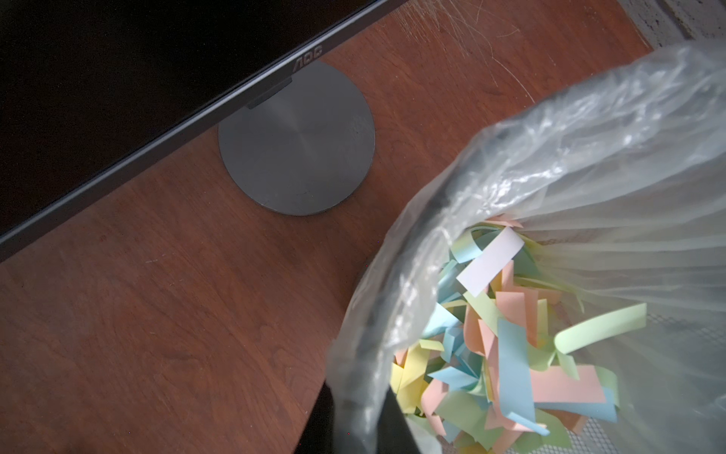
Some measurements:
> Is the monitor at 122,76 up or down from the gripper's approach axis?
For pointing at the monitor at 122,76, the required vertical shift in the gripper's frame is up.
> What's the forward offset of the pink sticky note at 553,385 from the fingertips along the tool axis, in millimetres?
The approach-axis offset between the TCP and the pink sticky note at 553,385 is 39 millimetres.
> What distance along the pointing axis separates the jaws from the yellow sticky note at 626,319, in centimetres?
The yellow sticky note at 626,319 lies ahead of the gripper tips, along the gripper axis, by 5.3 centimetres.
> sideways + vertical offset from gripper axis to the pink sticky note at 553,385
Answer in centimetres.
The in-plane displacement from the gripper axis to the pink sticky note at 553,385 amounts to 12.2 centimetres right and 6.6 centimetres down.
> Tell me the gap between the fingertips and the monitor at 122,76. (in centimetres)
Right now, the monitor at 122,76 is 16.1 centimetres from the gripper tips.
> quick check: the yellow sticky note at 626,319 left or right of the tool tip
With the gripper as reference, the yellow sticky note at 626,319 sits to the right.
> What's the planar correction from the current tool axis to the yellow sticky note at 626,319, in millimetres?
Aligning the claw with the yellow sticky note at 626,319 in the gripper's frame takes 164 millimetres right and 28 millimetres down.
